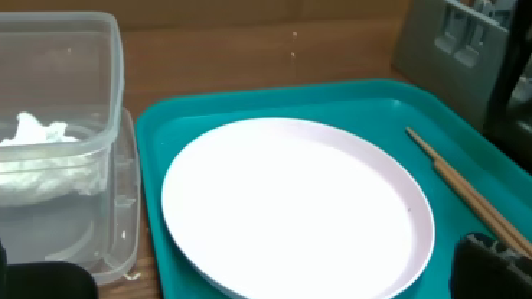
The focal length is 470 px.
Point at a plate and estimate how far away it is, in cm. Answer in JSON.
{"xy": [297, 215], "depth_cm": 33.3}
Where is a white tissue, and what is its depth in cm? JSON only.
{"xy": [29, 182], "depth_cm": 23.7}
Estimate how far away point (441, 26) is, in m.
0.506
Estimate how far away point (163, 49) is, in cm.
57.5
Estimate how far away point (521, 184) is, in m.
0.377
